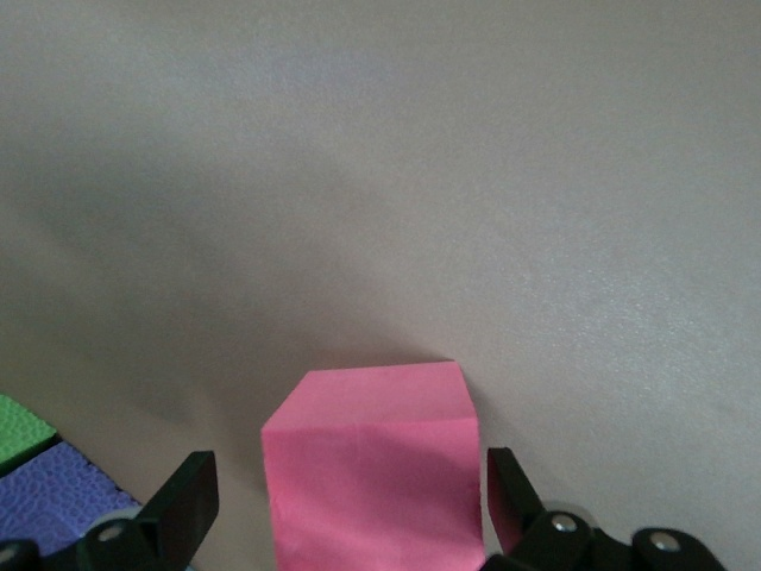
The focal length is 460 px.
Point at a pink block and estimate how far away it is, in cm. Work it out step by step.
Position in the image: (371, 449)
Endpoints: (267, 479), (478, 465)
Apparent size = sqrt((478 - 267)^2 + (479 - 465)^2) = 211 px
Actual size ≈ 5.8 cm
Distance from the camera = focal length * actual size / apparent size = 460 * 5.8 / 211 = 12.6 cm
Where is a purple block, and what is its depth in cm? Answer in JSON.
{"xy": [60, 493], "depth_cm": 17.0}
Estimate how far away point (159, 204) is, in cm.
18.2
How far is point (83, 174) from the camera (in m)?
0.182
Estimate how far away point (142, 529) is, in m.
0.108
